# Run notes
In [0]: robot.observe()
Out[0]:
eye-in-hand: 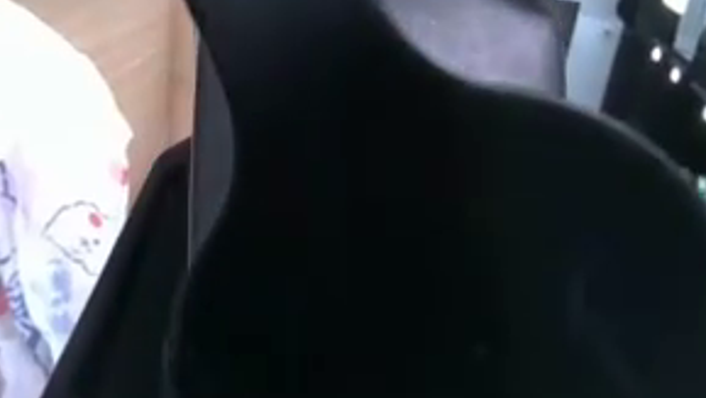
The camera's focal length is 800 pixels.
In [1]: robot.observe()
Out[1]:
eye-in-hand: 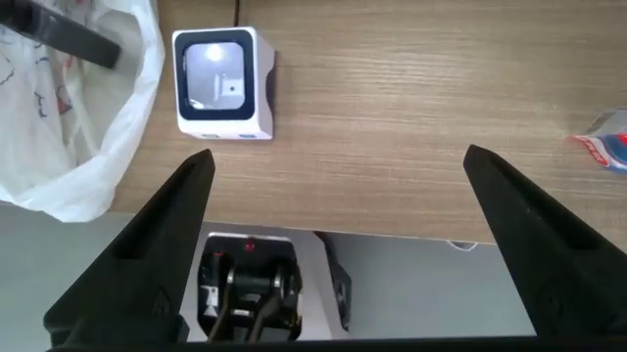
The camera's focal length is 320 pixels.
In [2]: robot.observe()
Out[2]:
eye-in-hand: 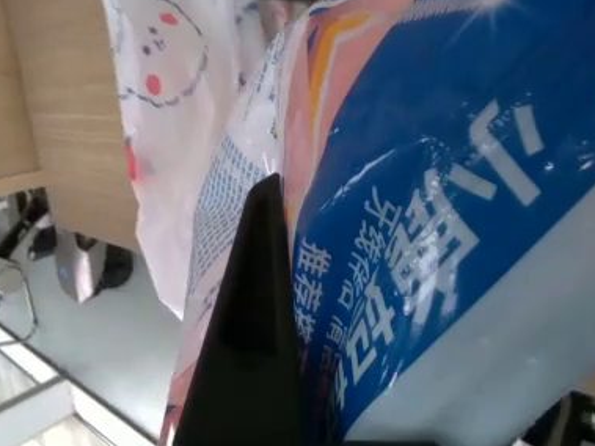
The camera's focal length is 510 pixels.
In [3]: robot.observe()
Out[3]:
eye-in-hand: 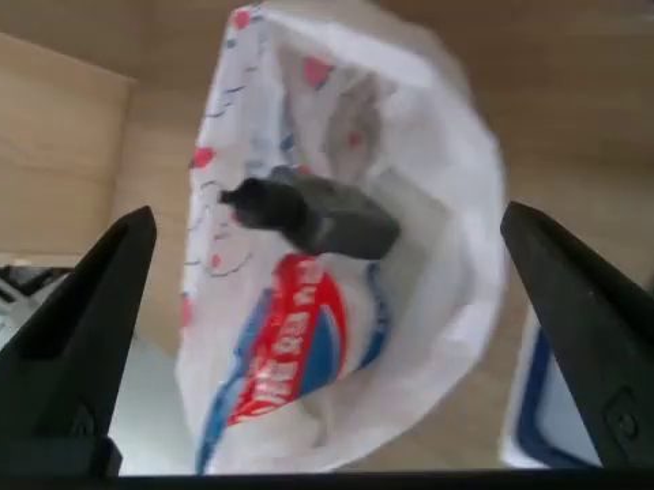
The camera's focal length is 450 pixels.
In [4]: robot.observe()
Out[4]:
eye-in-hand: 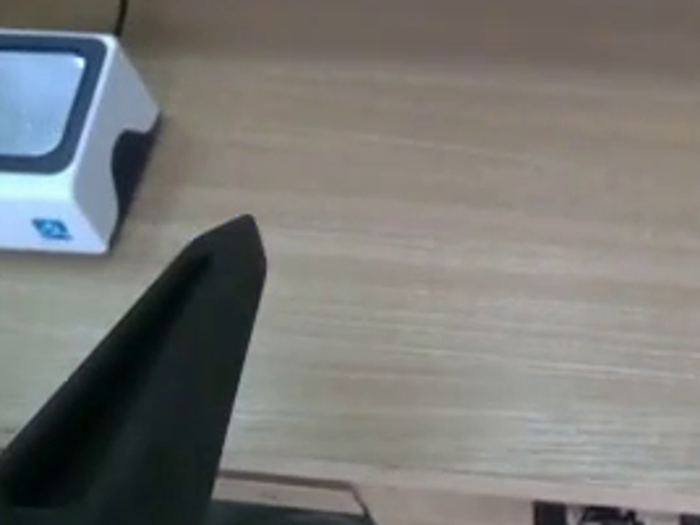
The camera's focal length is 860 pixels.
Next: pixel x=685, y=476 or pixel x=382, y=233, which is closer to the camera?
pixel x=685, y=476
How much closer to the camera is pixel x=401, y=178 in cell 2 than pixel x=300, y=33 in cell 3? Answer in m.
0.227 m
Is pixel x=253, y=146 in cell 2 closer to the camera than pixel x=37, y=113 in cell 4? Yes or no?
yes
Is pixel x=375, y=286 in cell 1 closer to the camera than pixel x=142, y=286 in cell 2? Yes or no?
yes
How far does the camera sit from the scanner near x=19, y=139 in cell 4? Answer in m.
roughly 0.499 m
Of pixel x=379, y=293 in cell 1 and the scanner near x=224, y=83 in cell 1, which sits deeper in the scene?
pixel x=379, y=293 in cell 1
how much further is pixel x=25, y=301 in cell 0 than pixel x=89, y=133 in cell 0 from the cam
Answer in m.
roughly 0.080 m
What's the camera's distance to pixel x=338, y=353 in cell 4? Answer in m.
roughly 0.466 m
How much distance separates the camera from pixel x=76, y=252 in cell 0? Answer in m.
roughly 0.530 m
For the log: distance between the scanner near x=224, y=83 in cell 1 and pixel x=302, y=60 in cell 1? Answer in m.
roughly 0.101 m
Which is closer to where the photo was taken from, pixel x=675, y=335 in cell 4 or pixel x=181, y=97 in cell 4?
pixel x=675, y=335 in cell 4
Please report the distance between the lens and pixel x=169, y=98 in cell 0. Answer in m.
roughly 0.859 m
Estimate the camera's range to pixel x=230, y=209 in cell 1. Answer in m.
roughly 0.394 m
